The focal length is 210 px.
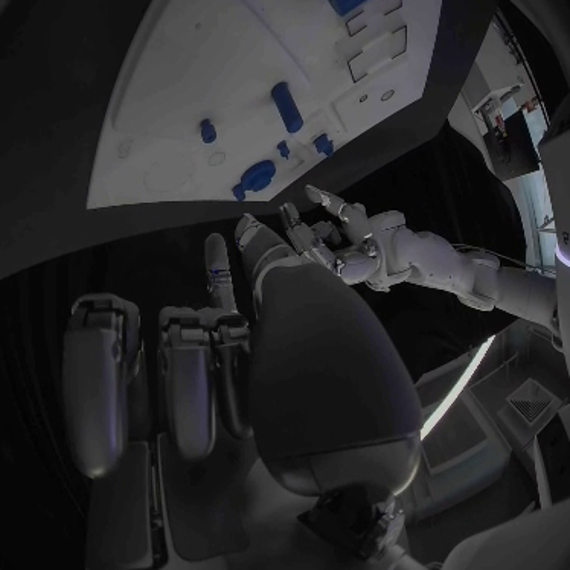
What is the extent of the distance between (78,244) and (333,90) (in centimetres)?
36.7

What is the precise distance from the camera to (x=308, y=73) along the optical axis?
166mm

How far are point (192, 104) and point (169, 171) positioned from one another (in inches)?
3.72

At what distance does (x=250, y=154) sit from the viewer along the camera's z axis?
0.256m

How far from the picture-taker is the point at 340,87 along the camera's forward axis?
0.204 metres

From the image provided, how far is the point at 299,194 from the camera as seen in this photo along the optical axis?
56.9 cm

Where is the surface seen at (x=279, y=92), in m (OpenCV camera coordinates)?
(-0.001, -0.136, 0.151)

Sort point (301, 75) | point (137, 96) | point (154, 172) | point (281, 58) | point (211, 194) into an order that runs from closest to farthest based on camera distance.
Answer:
point (137, 96)
point (281, 58)
point (301, 75)
point (154, 172)
point (211, 194)

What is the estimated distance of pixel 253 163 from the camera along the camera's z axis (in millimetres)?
285

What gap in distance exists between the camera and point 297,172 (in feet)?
1.317

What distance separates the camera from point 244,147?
0.752ft

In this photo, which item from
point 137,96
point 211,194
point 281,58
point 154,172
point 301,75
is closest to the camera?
point 137,96

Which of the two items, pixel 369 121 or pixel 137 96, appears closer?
pixel 137 96

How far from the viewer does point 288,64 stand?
133mm

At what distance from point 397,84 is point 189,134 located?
28.5cm

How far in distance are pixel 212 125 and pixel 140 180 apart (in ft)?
0.325

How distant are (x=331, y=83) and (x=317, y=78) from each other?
0.081 feet

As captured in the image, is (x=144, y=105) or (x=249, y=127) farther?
(x=249, y=127)

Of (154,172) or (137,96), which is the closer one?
(137,96)

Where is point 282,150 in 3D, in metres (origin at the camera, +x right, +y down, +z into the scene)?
(-0.001, -0.158, 0.276)

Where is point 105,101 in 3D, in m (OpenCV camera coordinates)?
(-0.124, -0.108, 0.087)

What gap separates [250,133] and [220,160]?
0.054 meters

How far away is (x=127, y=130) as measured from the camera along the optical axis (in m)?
0.102
